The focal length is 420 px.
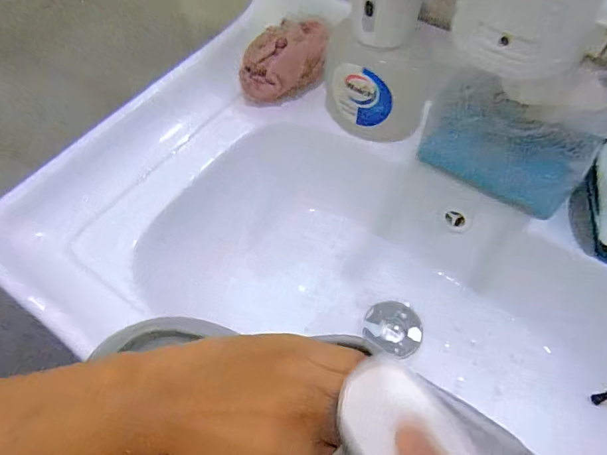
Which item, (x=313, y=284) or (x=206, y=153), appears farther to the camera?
(x=313, y=284)

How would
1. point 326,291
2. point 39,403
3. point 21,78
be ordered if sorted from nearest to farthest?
point 39,403 < point 326,291 < point 21,78

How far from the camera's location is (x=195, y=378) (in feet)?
0.692

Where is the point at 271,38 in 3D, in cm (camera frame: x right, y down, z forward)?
(-3.1, -18.2, 40.3)

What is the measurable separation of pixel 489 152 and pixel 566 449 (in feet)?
0.831

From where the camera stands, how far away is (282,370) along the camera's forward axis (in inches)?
8.18

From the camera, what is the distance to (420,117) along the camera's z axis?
364 millimetres

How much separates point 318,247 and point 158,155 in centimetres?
18.8

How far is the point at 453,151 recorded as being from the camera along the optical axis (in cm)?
36.6

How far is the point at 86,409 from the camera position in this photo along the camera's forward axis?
19.3 centimetres

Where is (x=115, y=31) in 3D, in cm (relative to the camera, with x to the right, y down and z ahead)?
(-25.6, -26.6, 56.9)

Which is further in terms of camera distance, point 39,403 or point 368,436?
point 39,403

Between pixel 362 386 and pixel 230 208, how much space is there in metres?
0.289

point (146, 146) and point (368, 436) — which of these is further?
point (146, 146)

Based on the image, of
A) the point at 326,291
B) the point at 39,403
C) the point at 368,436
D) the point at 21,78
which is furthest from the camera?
the point at 21,78

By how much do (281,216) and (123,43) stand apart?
0.364 m

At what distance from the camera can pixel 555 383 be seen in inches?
14.50

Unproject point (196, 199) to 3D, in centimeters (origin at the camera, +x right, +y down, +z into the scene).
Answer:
(-10.2, -2.6, 39.7)

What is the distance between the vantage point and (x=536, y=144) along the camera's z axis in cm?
32.3

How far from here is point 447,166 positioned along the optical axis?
37.7 cm

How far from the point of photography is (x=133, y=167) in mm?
383

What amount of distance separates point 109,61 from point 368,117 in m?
0.411

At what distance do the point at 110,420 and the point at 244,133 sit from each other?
11.37 inches
